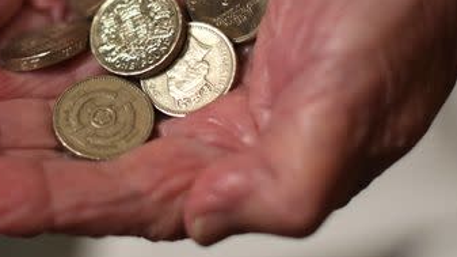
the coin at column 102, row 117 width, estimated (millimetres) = 22
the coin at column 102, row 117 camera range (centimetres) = 32.0
